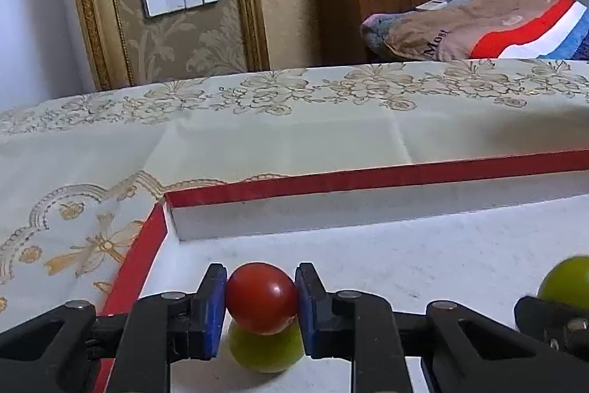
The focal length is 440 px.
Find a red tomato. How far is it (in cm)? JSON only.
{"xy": [259, 291], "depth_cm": 13.5}
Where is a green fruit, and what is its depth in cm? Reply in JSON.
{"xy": [580, 281], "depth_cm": 13.3}
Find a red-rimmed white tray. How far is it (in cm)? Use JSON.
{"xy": [473, 233], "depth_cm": 23.3}
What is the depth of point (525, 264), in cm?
20.3
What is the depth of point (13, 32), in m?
0.738
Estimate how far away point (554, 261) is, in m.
0.200
